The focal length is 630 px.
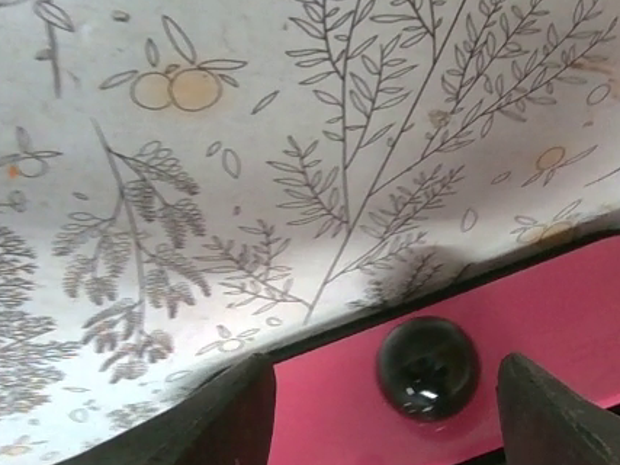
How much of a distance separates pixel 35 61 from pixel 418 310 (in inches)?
5.08

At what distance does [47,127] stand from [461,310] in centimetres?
12.5

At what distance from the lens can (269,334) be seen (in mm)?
211

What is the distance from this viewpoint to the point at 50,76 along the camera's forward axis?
0.12 m

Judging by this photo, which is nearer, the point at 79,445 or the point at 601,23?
the point at 601,23

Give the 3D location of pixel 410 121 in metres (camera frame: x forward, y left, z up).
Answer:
(0.145, -0.023, 0.025)

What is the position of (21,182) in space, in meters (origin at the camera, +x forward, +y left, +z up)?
(0.135, 0.057, 0.010)

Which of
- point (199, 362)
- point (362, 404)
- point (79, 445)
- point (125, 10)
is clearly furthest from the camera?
point (79, 445)

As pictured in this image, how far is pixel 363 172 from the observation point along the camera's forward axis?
15.6cm

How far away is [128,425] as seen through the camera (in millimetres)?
242

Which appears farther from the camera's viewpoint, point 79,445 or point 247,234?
point 79,445

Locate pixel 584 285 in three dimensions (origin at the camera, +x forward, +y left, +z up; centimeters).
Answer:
(18.5, -8.5, -1.6)

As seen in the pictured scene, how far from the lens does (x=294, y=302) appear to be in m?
0.20

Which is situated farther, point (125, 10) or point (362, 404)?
point (362, 404)

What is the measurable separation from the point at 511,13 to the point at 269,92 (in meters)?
0.05

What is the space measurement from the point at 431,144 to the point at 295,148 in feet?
0.11

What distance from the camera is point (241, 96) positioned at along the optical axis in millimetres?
129

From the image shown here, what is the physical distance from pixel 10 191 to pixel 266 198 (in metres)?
0.05

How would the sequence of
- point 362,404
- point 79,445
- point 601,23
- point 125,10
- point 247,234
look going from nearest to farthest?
point 125,10 → point 601,23 → point 247,234 → point 362,404 → point 79,445

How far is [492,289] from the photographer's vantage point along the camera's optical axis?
0.19 m

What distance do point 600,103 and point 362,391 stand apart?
0.348ft

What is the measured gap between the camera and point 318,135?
0.14 meters

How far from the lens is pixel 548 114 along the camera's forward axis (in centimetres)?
15.3
